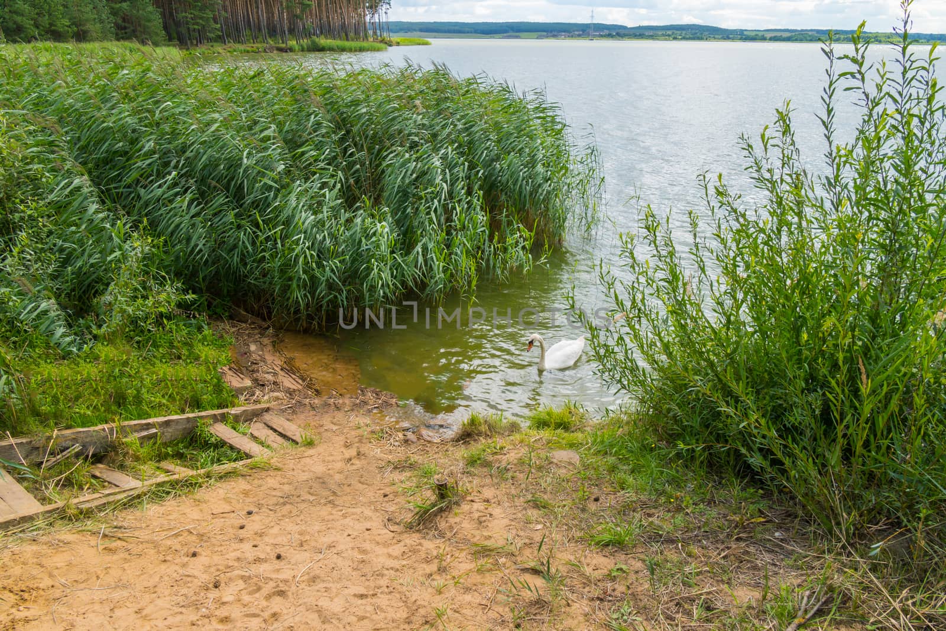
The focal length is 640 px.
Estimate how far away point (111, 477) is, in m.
3.732
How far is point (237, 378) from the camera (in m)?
5.500
